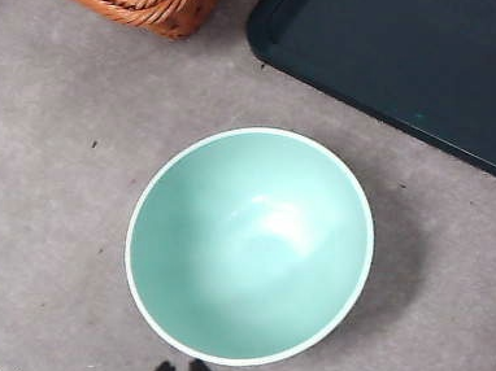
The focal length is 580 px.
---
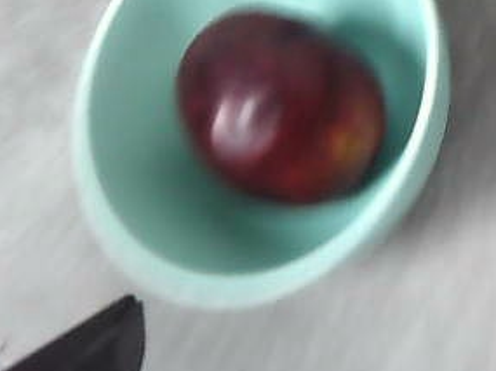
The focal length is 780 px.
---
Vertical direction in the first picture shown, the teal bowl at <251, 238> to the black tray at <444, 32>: up.
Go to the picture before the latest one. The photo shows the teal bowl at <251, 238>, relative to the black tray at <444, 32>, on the left.
